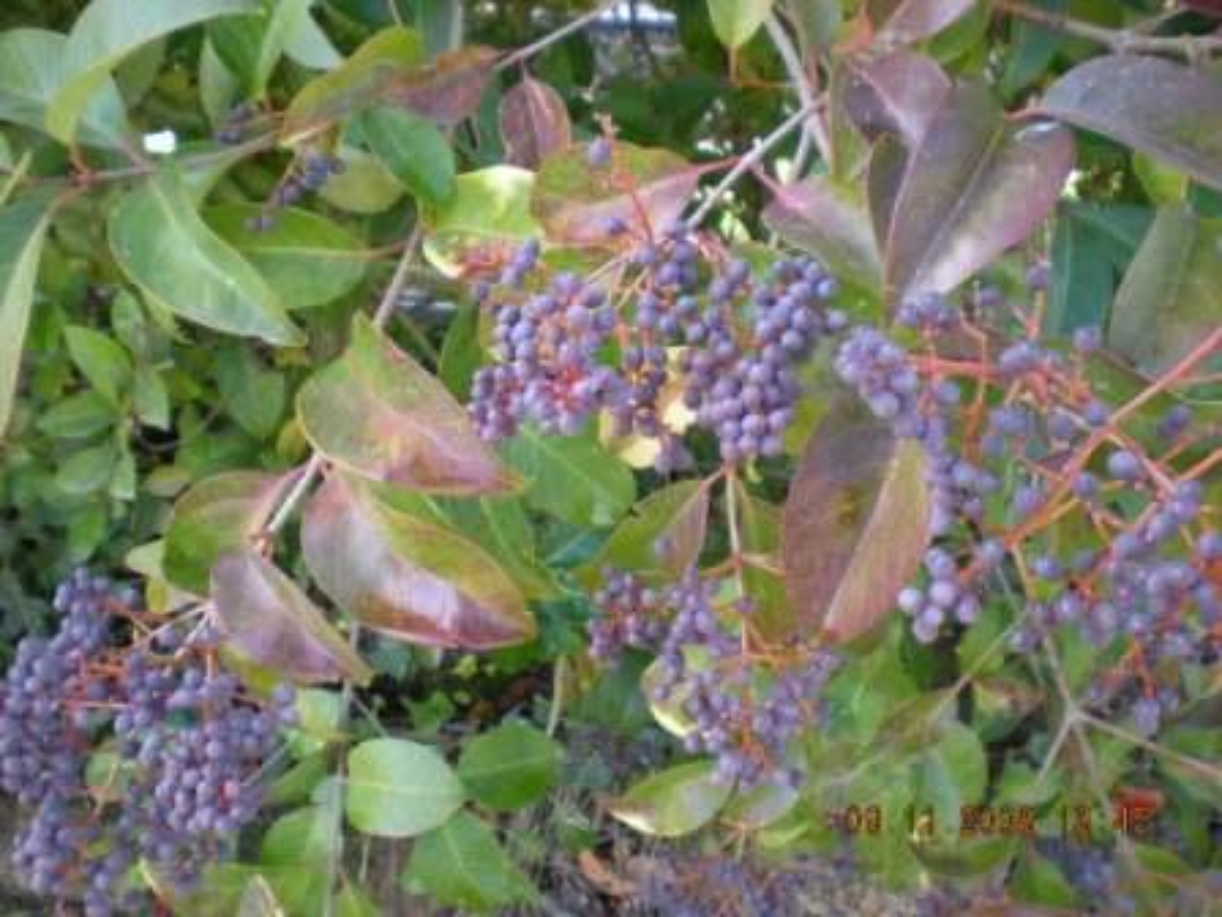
Operator: For this image, determine the depth of the berry cluster near (656, 347). In cm, please. Number only.
Robot: 56.9
Operator: By what amount is the spot at (634, 579) deeper than the purple-tinged leaf near (855, 522), in cm? Number only.
Robot: 15.1
Operator: Where along the depth axis is the branch near (377, 323), counting from the camera, in cm? Number only.
Robot: 63.9
